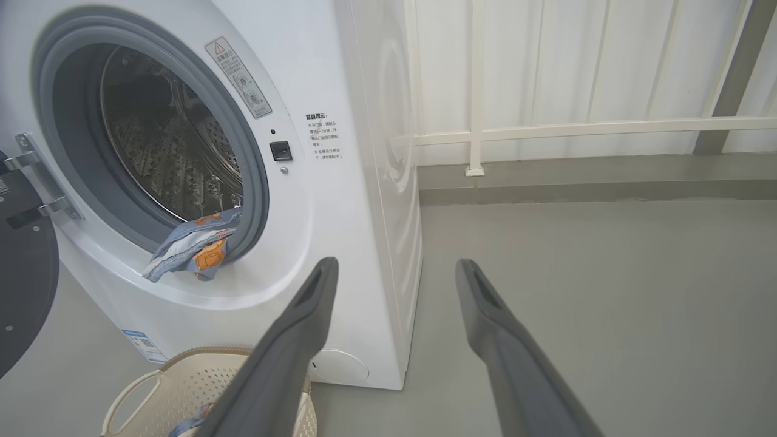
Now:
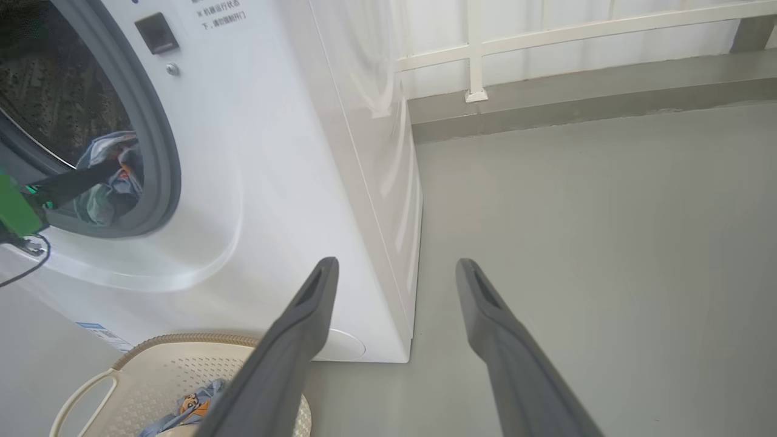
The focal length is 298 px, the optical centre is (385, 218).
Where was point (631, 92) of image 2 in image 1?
[605, 182]
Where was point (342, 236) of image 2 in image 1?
[366, 279]
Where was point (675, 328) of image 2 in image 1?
[620, 381]
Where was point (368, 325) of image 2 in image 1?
[375, 352]
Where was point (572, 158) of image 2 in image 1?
[552, 233]
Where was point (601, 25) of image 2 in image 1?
[580, 126]
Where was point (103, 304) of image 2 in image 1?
[158, 315]
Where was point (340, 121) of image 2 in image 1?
[379, 205]
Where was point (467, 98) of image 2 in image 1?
[467, 172]
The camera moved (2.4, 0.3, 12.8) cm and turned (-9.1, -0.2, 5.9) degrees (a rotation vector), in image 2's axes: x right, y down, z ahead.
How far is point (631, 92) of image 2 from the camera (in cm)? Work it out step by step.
In image 1: (605, 182)
Lens distortion: too large to triangulate
Depth ≈ 76.1 cm
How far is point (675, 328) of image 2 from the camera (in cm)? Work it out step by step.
In image 1: (620, 381)
Lens distortion: too large to triangulate
Depth ≈ 37.9 cm
